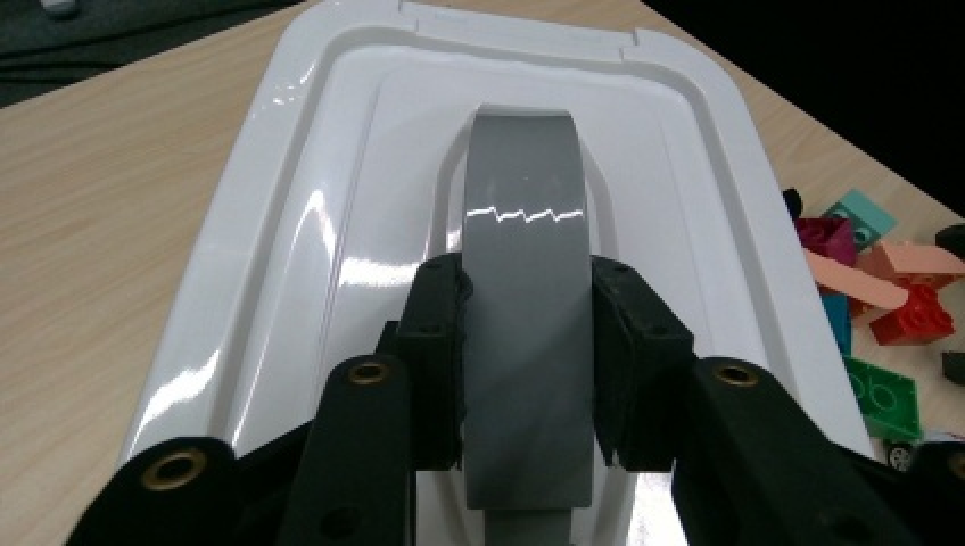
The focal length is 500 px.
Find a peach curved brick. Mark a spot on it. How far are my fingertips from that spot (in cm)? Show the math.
Where the fingertips would meet: at (524, 305), depth ~ 11.4 cm
Peach curved brick: at (922, 265), depth ~ 28.4 cm
Forward = object depth - fingertip depth = 28.4 - 11.4 = 17.0 cm
Right of the fingertips ~ 24.5 cm
Down from the fingertips ~ -1.2 cm
Distance = sqrt(forward**2 + right**2 + down**2) = sqrt(17.0**2 + 24.5**2 + (-1.2)**2) = 29.8 cm
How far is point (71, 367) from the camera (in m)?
0.237
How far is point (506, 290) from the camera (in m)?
0.097
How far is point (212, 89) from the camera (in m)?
0.338
